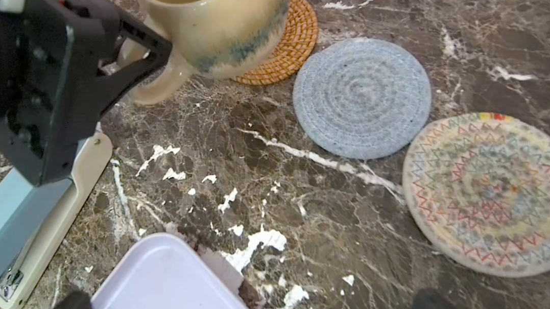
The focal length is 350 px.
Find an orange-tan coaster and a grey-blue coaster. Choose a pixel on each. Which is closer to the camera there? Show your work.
Orange-tan coaster: at (297, 40), depth ≈ 32.3 cm
Grey-blue coaster: at (361, 97), depth ≈ 28.2 cm
Depths: 28.2 < 32.3
Closer to the camera: grey-blue coaster
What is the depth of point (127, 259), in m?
0.269
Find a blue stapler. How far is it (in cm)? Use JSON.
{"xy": [12, 230], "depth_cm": 26.4}
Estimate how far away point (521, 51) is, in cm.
27.1
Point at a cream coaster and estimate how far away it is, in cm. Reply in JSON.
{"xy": [497, 195], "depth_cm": 22.9}
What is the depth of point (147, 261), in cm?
27.3
